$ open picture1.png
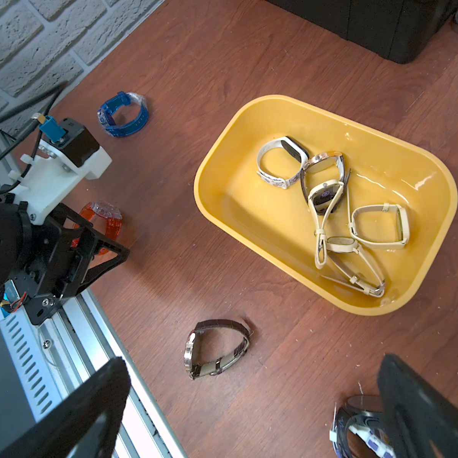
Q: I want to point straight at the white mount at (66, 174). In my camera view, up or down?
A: Move the hand up.
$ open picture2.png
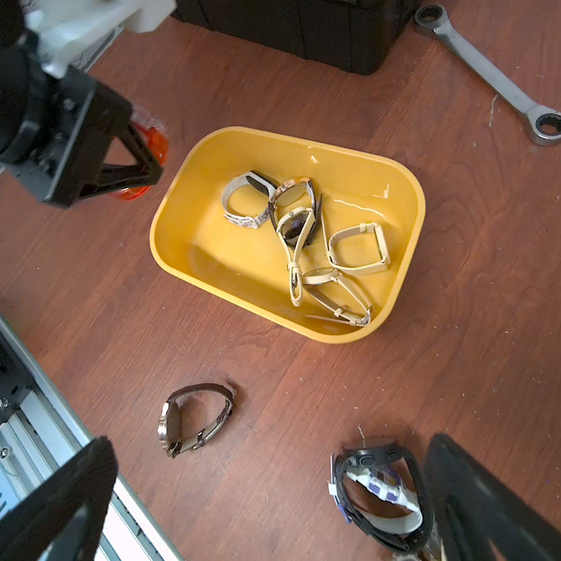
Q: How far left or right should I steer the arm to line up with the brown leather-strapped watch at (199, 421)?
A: Just about 7.6 centimetres left.
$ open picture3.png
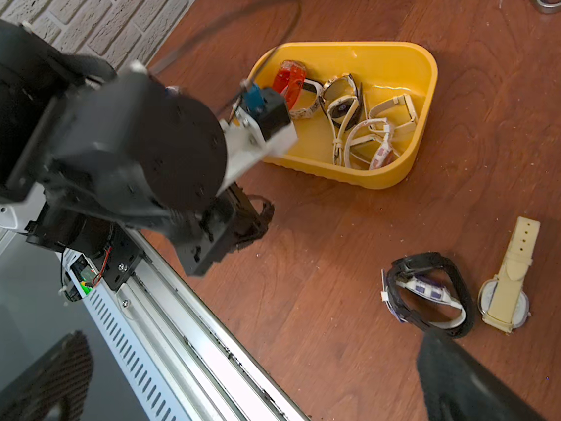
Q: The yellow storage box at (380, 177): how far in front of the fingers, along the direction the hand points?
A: The yellow storage box at (380, 177) is 24.3 centimetres ahead.
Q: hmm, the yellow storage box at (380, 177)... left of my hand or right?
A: I'm going with right.
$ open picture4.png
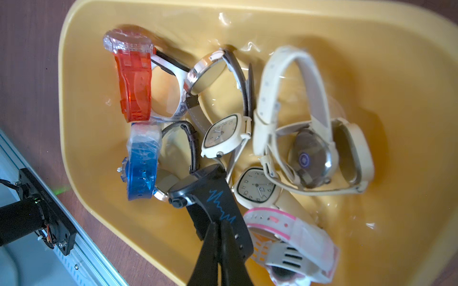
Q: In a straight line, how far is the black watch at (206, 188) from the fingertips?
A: My estimate: 2.7 centimetres.
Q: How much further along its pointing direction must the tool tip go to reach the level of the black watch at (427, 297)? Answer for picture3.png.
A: Close to 15.6 centimetres.
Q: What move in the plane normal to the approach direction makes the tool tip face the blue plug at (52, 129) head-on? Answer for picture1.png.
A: 18.0 centimetres left and 5.8 centimetres up.
